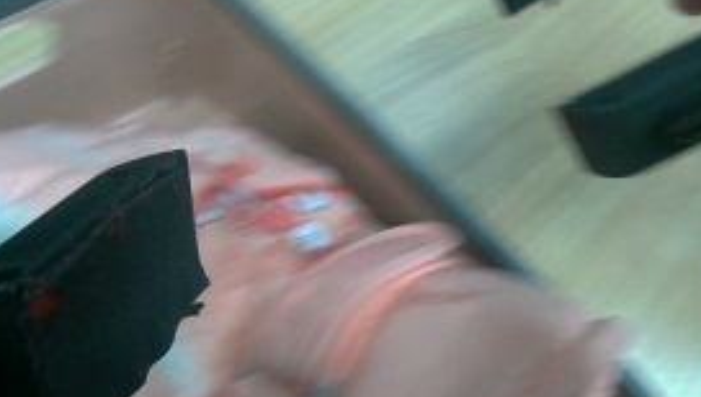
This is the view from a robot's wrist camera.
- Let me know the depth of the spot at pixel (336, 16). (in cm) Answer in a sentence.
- The depth is 32.2 cm.
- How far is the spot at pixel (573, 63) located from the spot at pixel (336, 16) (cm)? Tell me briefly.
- 14.5 cm
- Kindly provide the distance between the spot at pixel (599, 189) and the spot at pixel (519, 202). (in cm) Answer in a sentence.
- My estimate is 4.7 cm.
